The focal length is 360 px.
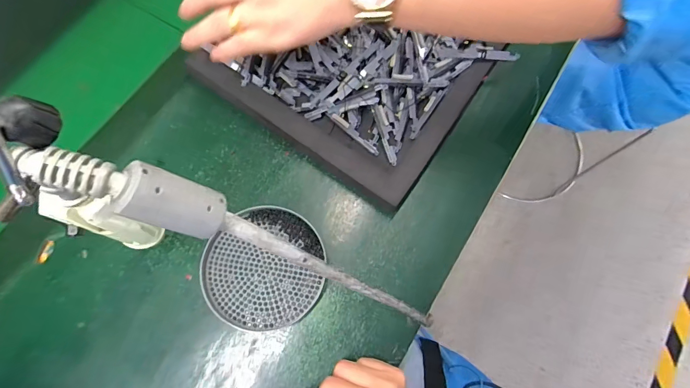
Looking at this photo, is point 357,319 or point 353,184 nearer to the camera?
point 357,319

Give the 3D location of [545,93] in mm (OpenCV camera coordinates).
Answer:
(233, -116, 421)

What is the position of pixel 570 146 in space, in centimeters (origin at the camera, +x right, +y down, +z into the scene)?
(68.7, -14.4, 110.6)

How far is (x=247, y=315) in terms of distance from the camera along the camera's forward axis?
33.2 cm

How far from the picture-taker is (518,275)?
3.494ft

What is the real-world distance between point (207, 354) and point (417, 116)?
310 millimetres

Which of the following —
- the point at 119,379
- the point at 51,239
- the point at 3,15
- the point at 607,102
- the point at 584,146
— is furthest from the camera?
the point at 584,146

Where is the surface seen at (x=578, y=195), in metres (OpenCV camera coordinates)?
(0.673, 0.005, 1.047)

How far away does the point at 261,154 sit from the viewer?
0.389 metres

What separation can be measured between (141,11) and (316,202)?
32.8 cm

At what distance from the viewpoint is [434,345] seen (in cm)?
57.6

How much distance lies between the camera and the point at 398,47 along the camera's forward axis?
0.378m

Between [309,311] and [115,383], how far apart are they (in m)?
0.178

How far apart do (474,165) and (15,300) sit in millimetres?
471

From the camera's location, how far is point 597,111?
0.625m

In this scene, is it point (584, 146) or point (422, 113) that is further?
point (584, 146)

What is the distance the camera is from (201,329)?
0.328 metres

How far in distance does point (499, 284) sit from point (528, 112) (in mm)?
835

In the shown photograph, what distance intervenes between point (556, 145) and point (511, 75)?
0.847 m

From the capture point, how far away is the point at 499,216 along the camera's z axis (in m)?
1.096

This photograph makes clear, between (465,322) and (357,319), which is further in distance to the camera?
(465,322)

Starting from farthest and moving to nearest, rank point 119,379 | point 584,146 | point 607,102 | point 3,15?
point 584,146 → point 607,102 → point 3,15 → point 119,379

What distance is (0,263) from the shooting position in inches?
13.73
